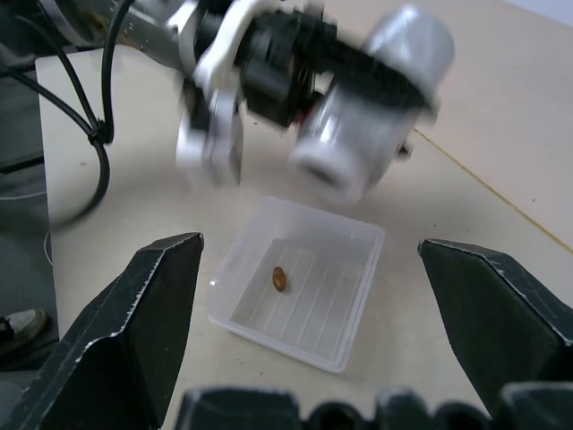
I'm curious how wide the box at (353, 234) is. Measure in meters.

Maybe 0.118 meters.

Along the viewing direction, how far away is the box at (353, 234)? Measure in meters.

0.302 meters from the camera.

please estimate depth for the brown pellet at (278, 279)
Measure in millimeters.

About 275 millimeters.

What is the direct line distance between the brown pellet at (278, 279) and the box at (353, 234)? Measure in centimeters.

7.6 centimeters

